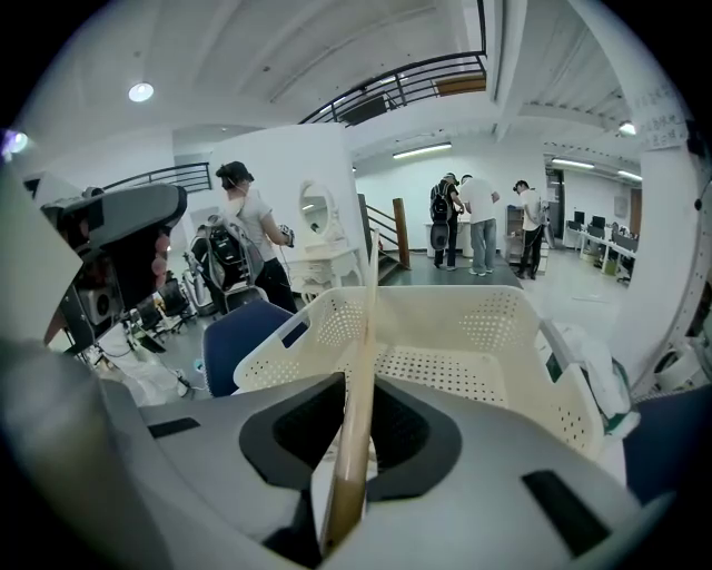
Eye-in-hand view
Operator: Guess how far the point at (273, 194) is from the lens. I need it in feet. No need to be exact.
Robot: 7
Operator: Which is further into the scene, the point at (382, 154) or the point at (482, 207)?
Robot: point at (382, 154)
Operator: The point at (361, 145) is less than 20ft from camera, true?
Robot: yes
Operator: Find the distance between the point at (272, 151) and the camera. I need it in feet. No need to be exact.
Robot: 6
Operator: How far does the camera sit from the point at (368, 143) in feet? No need to be exact.
Robot: 8
Operator: Does the gap between the lens and the point at (316, 233) exceed 4ft?
Robot: yes
Operator: How distant is the point at (273, 194) from the point at (361, 145) in feet? No need to be exact.
Robot: 6
Operator: Find the distance between the point at (368, 143) and the point at (482, 207). I need it in feet. No need to be exact.
Robot: 7
